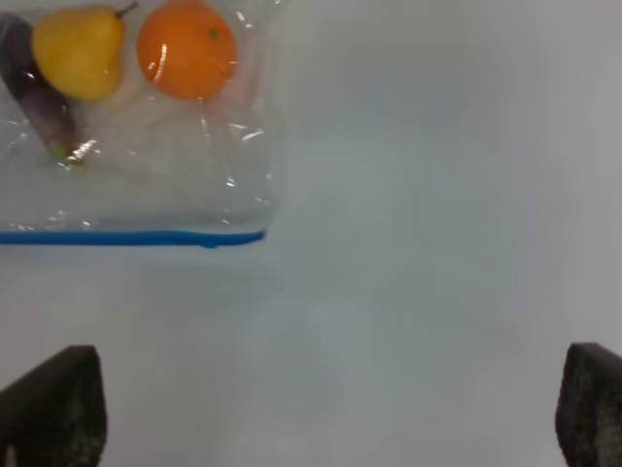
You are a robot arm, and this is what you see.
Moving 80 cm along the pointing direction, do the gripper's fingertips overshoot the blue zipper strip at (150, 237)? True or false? True
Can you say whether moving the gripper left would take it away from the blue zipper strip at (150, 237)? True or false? False
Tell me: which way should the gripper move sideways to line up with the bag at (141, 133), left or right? Left
